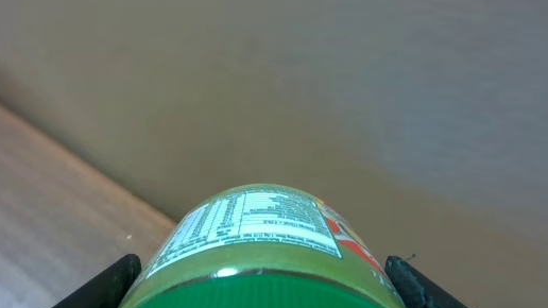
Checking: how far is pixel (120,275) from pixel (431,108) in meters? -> Around 0.144 m, point to point.
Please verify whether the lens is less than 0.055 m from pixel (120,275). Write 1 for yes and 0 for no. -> 0
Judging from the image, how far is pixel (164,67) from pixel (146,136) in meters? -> Looks like 0.067 m.
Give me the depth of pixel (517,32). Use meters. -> The camera is 0.133 m from pixel (517,32).
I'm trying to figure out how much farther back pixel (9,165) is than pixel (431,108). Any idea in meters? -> About 0.138 m further away.
